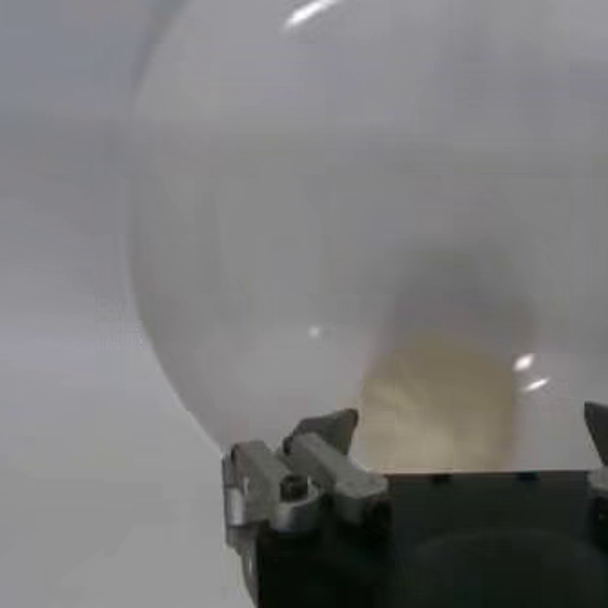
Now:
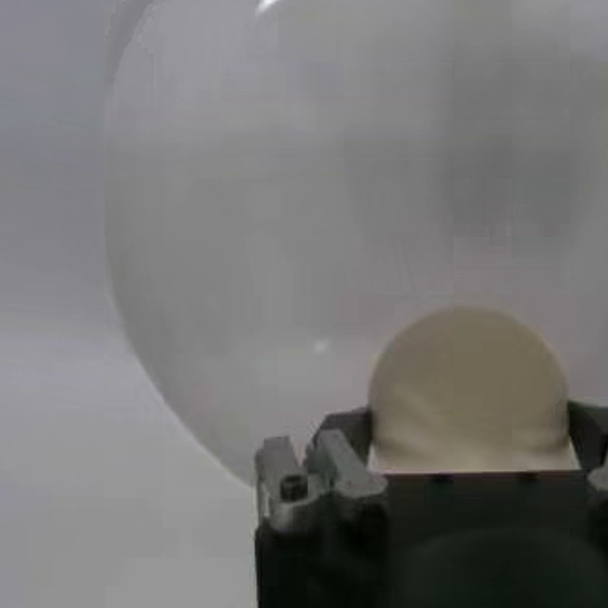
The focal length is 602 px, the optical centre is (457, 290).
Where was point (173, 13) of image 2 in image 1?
[205, 15]
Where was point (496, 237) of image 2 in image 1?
[498, 249]
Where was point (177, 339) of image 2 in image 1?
[187, 325]
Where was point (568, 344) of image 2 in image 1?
[560, 355]
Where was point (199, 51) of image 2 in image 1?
[227, 52]
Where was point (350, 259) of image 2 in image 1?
[357, 260]
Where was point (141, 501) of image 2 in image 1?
[142, 477]
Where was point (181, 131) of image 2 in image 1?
[204, 128]
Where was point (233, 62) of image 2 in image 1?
[259, 65]
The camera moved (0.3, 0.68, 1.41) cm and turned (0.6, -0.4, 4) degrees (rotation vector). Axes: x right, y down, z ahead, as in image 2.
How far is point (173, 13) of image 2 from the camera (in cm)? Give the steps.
Same point in image 1: (205, 15)
Lens distortion: small
With the camera's turn undone = (205, 15) rotated by (-0.6, 0.4, -4) degrees = (193, 41)
Shift in y = 41 - 13 = 28 px
Pixels from centre = 41 - 290 = -249 px
Depth = (focal length * move down - pixels from centre * move ahead) / shift = (602 * 0.68 - (-249) * 1.41) / 28 = (409.36 - (-351.09)) / 28 = 760.45 / 28 = 27.2 cm
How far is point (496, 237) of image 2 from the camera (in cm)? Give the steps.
Same point in image 1: (498, 249)
Lens distortion: small
With the camera's turn undone = (498, 249) rotated by (-0.6, 0.4, -4) degrees = (499, 252)
Shift in y = 252 - 237 = 15 px
Pixels from centre = 252 - 290 = -38 px
Depth = (focal length * move down - pixels from centre * move ahead) / shift = (602 * 0.68 - (-38) * 1.41) / 15 = (409.36 - (-53.58)) / 15 = 462.94 / 15 = 30.9 cm
